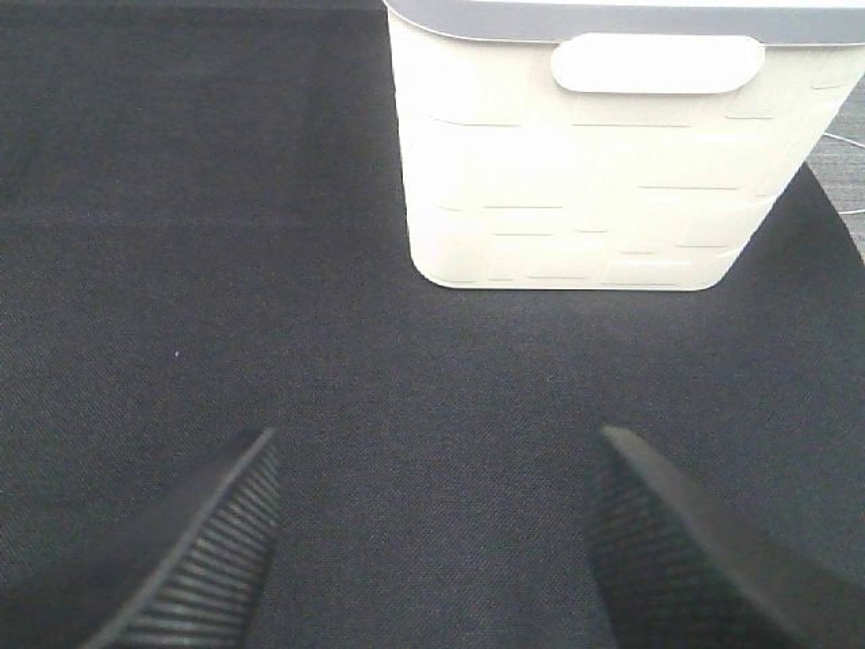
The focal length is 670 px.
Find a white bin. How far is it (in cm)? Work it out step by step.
Position in the image: (581, 177)
Edge pixels: (400, 145), (814, 145)
Apparent span = 814 - 400 = 414 px
True span ~ 21.3 cm
Distance = focal length * true span / apparent span = 670 * 21.3 / 414 = 34.5 cm
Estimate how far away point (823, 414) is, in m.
0.40
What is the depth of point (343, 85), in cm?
58.5
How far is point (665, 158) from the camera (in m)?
0.35
